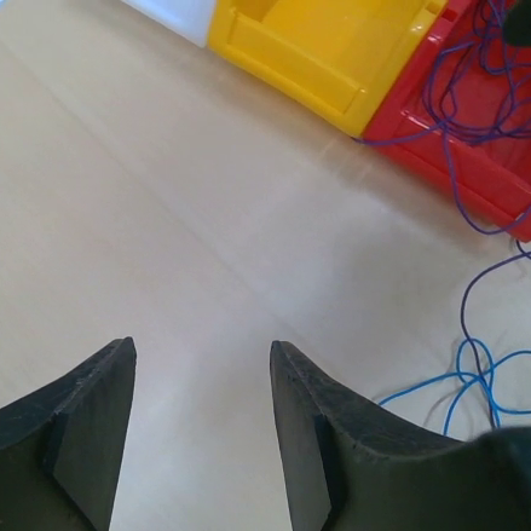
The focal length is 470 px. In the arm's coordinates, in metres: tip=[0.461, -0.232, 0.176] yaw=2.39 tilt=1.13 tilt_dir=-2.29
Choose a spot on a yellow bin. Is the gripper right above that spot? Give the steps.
Yellow bin: at (335, 73)
Where the gripper would land: (227, 380)
Error right in the picture ≈ 0.070 m
Error up in the picture ≈ 0.178 m
Picture right, in the arm's axes = (cos(yaw), sin(yaw)) = (cos(2.39), sin(2.39)) = (-0.731, 0.683)
Picture up, in the arm's axes = (-sin(yaw), cos(yaw)) = (-0.683, -0.731)
Move = error right × picture right + error up × picture up = 0.070 × (-0.731, 0.683) + 0.178 × (-0.683, -0.731) = (-0.173, -0.082) m
Target = tip + move = (0.461, -0.232) + (-0.173, -0.082) = (0.288, -0.314) m
Distance to move = √((-0.173)² + (-0.082)²) = 0.191 m
Lined up (within 0.02 m)? 0.191 ≥ 0.02, so no
